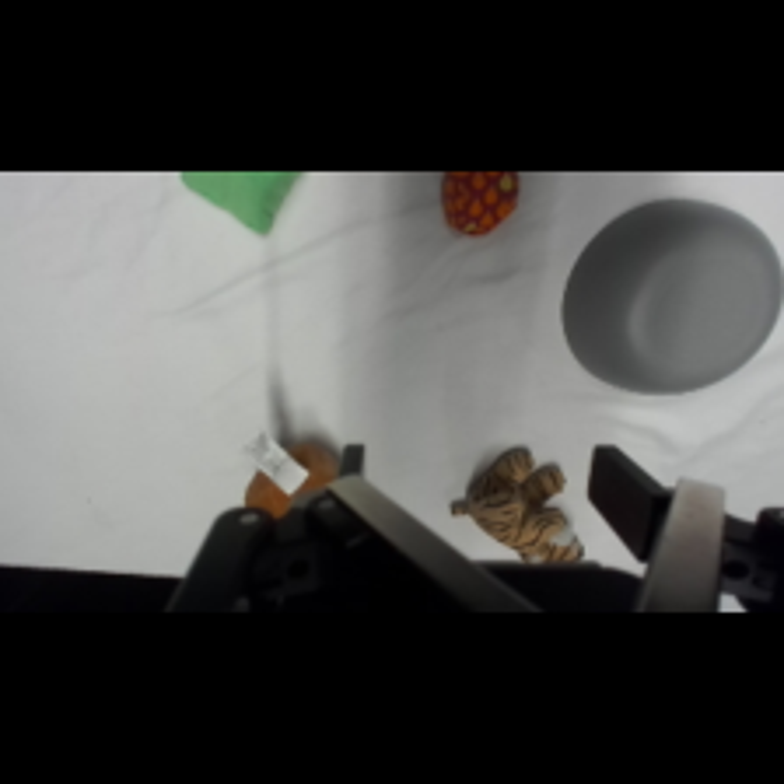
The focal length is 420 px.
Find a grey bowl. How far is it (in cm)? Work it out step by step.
Position in the image: (670, 299)
Edge pixels: (673, 201), (673, 390)
Apparent span = 390 − 201 = 189 px
Physical span ≈ 15.3 cm
Distance = focal length × physical span / apparent span = 420 × 15.3 / 189 = 34.0 cm
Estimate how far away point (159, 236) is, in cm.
38.7
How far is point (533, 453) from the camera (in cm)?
44.5
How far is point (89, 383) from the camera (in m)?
0.44
